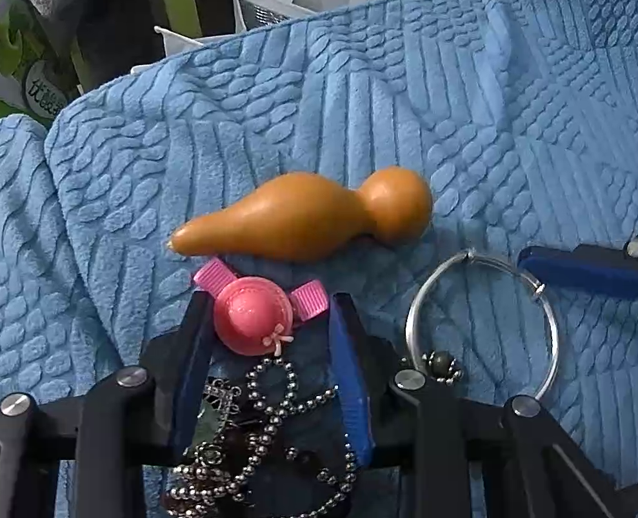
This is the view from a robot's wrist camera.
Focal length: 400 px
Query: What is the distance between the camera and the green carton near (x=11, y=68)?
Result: 15.8 in.
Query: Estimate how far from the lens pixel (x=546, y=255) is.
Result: That's 5.2 in.
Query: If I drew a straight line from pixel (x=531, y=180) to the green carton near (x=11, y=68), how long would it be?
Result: 25.3 in
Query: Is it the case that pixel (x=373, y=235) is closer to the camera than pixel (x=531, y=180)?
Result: yep
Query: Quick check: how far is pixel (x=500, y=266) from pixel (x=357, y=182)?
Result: Looks like 2.6 in.
